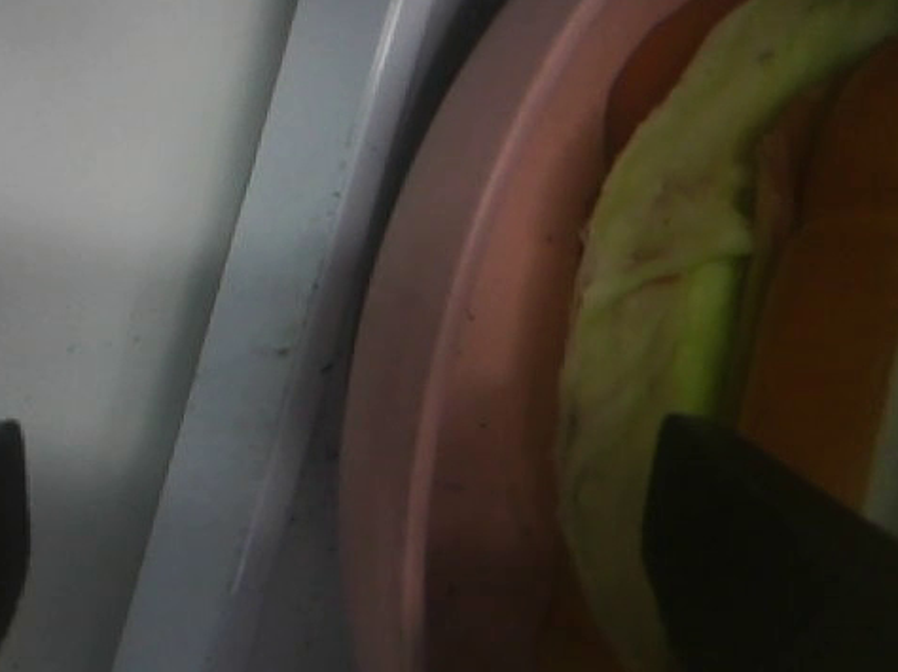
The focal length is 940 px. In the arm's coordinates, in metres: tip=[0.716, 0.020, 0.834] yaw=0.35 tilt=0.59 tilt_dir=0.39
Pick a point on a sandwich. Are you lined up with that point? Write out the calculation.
Sandwich: at (718, 354)
Going straight down, the gripper lands at: (101, 286)
Gap right in the picture ≈ 0.078 m
Gap up in the picture ≈ -0.002 m
Picture right, in the arm's axes = (cos(yaw), sin(yaw)) = (cos(0.35), sin(0.35)) = (0.939, 0.343)
Picture up, in the arm's axes = (-sin(yaw), cos(yaw)) = (-0.343, 0.939)
Move = gap right * picture right + gap up * picture up = 0.078 * (0.939, 0.343) + (-0.002) * (-0.343, 0.939) = (0.074, 0.025) m
New position = tip + move = (0.716, 0.020) + (0.074, 0.025) = (0.790, 0.045) m
Length of the move = sqrt(0.074^2 + 0.025^2) = 0.078 m
Lined up (within 0.02 m)? 0.078 >= 0.02, so no
